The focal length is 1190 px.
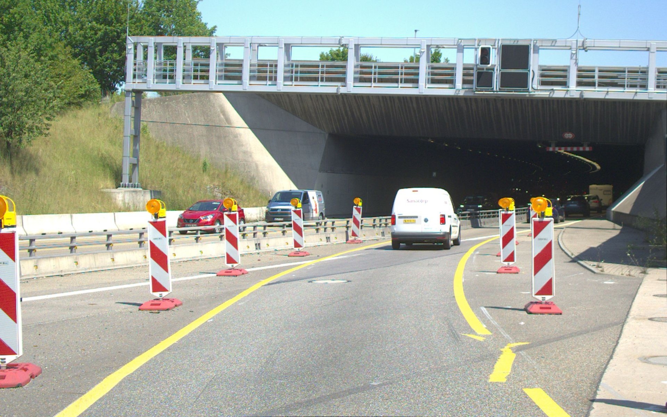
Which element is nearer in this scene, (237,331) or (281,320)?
(237,331)

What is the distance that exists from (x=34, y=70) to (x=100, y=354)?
158ft

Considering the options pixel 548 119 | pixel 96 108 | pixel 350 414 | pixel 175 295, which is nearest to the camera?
pixel 350 414

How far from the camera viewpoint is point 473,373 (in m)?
10.5

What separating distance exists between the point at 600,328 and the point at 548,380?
4324mm

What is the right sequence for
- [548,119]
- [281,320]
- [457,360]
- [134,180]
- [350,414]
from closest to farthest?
1. [350,414]
2. [457,360]
3. [281,320]
4. [134,180]
5. [548,119]

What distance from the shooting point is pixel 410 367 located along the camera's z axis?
1069 cm

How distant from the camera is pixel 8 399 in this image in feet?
29.3

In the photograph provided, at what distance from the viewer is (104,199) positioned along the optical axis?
58.0m

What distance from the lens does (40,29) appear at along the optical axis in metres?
67.4

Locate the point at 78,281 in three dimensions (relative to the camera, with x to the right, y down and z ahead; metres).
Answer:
(-4.60, 1.39, 21.65)

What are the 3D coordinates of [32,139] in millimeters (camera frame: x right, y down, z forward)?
(-14013, -2995, 55845)

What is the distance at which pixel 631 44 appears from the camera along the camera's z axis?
182 ft

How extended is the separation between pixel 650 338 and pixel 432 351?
2.81 metres

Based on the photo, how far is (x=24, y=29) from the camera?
6685 cm

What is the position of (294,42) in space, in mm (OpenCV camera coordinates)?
(-1842, -8052, 59719)

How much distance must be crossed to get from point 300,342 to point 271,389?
314 centimetres

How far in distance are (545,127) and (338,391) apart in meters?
70.7

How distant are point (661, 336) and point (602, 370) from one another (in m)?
3.08

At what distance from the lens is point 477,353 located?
1185 cm

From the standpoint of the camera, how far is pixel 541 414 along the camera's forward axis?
335 inches

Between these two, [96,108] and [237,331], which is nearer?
[237,331]

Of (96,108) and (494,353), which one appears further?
(96,108)
